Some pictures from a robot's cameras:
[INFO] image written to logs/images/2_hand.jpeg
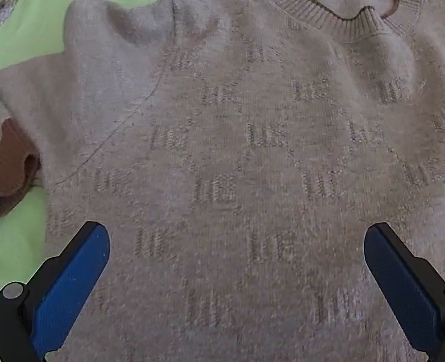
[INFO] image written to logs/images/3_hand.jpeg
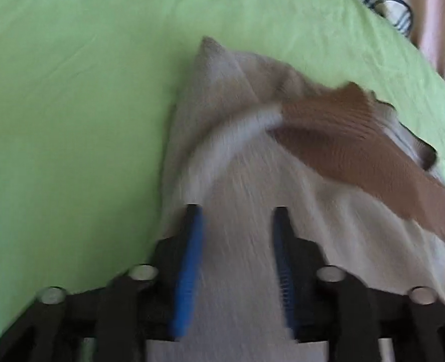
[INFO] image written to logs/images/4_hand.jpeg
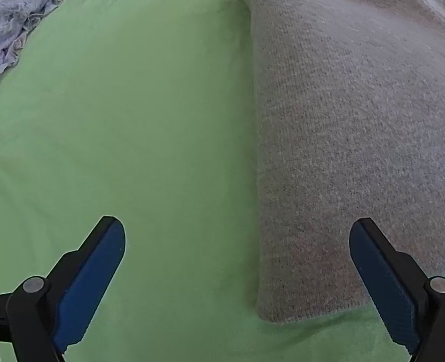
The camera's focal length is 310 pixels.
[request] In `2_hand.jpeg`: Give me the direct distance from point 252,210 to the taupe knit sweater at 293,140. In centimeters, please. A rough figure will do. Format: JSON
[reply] {"result_cm": 5}
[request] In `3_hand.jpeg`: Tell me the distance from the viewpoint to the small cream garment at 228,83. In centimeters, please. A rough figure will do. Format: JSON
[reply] {"result_cm": 16}
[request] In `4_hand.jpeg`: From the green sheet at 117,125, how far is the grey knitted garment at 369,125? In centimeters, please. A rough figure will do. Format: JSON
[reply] {"result_cm": 20}
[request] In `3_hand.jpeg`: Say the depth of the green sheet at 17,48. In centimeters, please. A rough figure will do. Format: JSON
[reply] {"result_cm": 13}
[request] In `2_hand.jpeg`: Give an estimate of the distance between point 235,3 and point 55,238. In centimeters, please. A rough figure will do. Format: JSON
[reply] {"result_cm": 24}
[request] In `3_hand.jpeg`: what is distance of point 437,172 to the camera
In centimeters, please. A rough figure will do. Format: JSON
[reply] {"result_cm": 35}
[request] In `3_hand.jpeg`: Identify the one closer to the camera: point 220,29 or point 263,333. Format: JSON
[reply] {"result": "point 263,333"}
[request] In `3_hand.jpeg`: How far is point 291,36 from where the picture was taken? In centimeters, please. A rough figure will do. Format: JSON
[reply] {"result_cm": 25}
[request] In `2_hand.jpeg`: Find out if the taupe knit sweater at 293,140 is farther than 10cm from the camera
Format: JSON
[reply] {"result": true}
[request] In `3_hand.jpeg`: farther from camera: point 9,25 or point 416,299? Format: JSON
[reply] {"result": "point 9,25"}
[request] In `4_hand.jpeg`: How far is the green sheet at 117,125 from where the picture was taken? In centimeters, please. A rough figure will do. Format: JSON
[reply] {"result_cm": 25}
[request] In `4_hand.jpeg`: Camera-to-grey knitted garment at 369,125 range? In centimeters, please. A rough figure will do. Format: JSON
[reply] {"result_cm": 14}
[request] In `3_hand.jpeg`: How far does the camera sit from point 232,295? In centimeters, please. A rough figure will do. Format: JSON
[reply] {"result_cm": 13}
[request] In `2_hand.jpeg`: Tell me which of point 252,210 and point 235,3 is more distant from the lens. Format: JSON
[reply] {"result": "point 235,3"}
